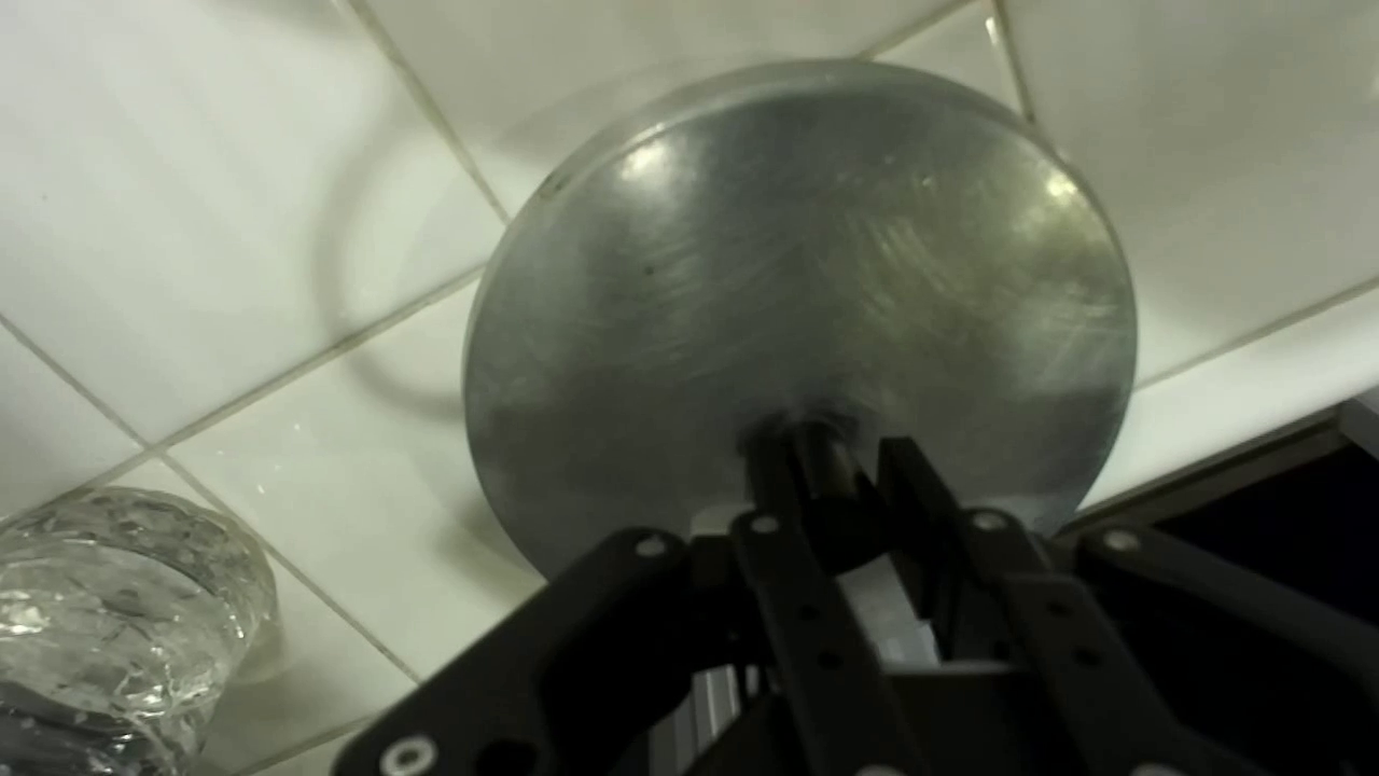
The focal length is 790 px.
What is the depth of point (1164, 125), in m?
0.171
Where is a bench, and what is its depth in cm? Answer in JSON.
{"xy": [270, 120], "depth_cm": 16.1}
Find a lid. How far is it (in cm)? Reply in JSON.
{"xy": [796, 280], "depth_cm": 15.6}
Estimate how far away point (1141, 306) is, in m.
0.195
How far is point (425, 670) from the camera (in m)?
0.256
